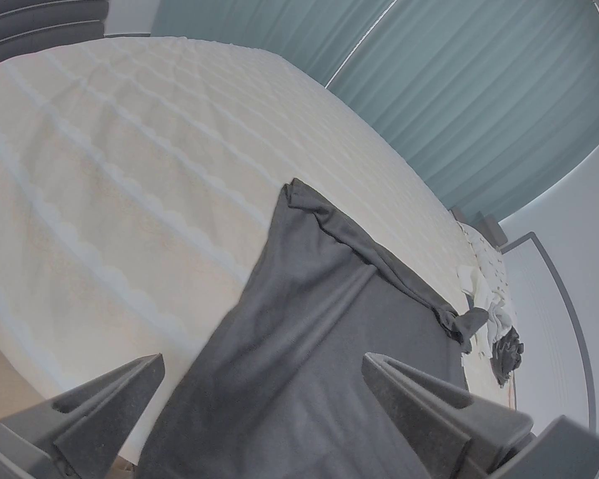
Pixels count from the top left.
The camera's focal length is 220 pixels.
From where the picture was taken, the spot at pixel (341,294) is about 25.2 centimetres away.
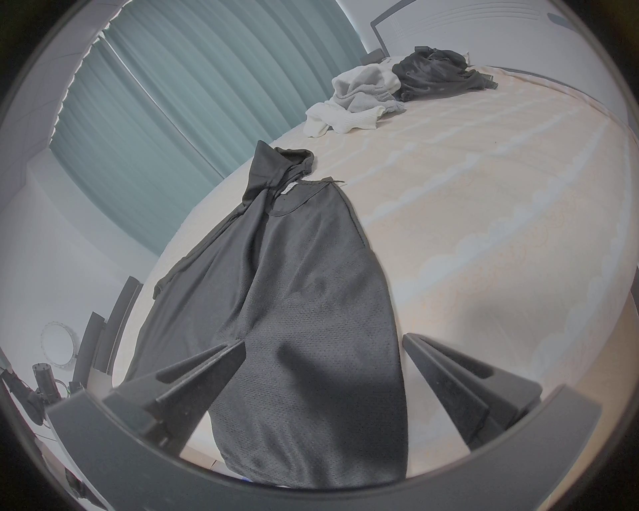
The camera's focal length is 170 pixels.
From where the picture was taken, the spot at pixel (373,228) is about 13.8 centimetres away.
